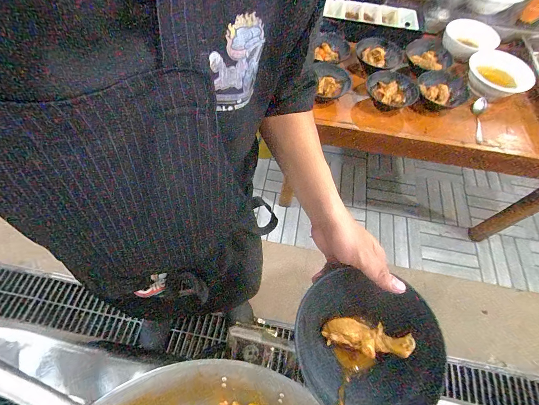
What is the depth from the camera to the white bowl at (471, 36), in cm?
114.0
